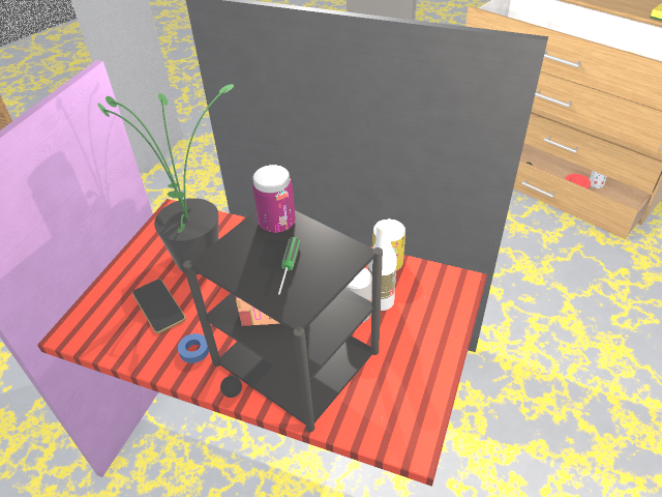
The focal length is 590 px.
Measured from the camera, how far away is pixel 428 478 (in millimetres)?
1044

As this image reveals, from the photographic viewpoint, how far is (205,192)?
275.2 cm

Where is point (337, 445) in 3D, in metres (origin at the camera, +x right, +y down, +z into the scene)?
(0.012, 0.365, 1.091)

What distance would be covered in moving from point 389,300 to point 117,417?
998 mm

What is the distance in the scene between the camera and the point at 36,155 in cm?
126.2

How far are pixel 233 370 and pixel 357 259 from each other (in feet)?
1.272

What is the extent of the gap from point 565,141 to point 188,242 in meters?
1.825

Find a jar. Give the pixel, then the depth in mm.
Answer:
(273, 198), 1009 mm

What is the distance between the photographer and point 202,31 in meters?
1.569

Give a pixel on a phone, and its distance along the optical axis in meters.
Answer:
[158,305], 1.339 meters

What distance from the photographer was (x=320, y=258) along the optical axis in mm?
1022

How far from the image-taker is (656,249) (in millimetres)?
2386

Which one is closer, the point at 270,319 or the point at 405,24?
the point at 270,319

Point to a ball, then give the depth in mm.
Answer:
(231,386), 1145 mm

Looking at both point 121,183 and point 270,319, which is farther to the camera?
point 121,183

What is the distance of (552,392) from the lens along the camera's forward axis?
1.934m

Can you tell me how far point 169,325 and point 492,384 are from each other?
115.3 centimetres

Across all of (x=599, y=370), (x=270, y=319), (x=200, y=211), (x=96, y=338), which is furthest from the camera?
(x=599, y=370)

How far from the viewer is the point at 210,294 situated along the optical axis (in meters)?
1.369

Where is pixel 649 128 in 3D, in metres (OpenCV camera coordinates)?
(1.078, -0.405, 1.996)
